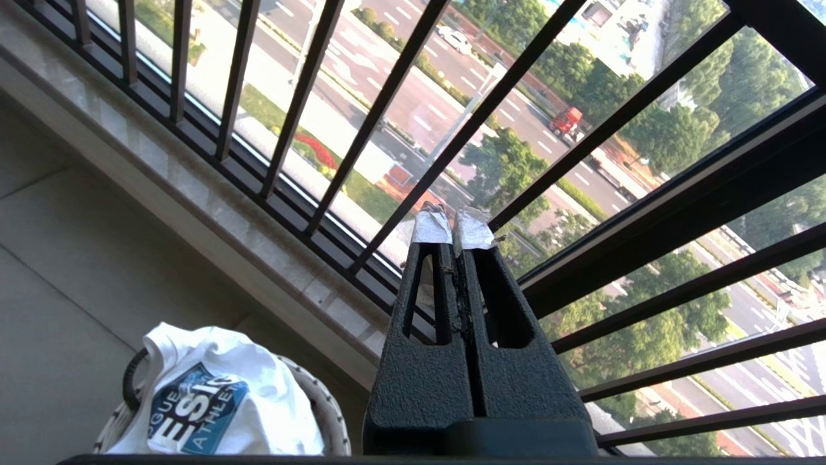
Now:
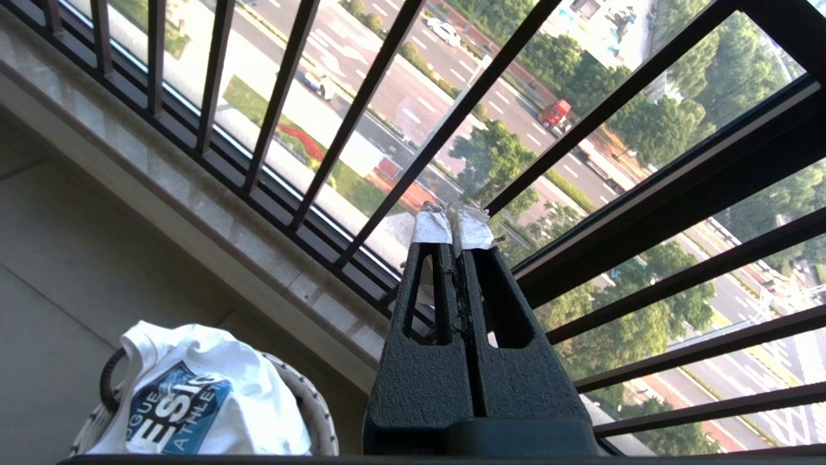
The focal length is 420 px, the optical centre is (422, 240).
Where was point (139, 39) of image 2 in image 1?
[161, 50]
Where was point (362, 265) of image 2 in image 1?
[376, 271]
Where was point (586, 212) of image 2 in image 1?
[597, 220]
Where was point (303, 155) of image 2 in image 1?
[314, 162]
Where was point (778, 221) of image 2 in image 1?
[795, 230]
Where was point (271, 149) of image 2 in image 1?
[288, 156]
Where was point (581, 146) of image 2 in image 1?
[592, 154]
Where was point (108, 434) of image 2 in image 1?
[129, 431]
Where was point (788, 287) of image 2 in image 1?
[806, 299]
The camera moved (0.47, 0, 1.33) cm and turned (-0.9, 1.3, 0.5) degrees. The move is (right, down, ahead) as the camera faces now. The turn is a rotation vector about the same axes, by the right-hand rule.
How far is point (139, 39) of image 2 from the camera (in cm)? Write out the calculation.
In image 1: (161, 50)
Lens distortion: small
Without the rotation = (161, 50) rotated by (0.9, -1.3, -0.5) degrees = (144, 42)
Shift in x = 144 - 139 = 5 px, too small to triangulate
Depth by eye ~ 70.0 cm
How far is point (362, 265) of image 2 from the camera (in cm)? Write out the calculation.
In image 1: (376, 271)
Lens distortion: small
Without the rotation = (376, 271) rotated by (0.9, -1.3, -0.5) degrees = (367, 265)
Shift in x = 367 - 362 = 5 px, too small to triangulate
Depth by eye ~ 75.9 cm
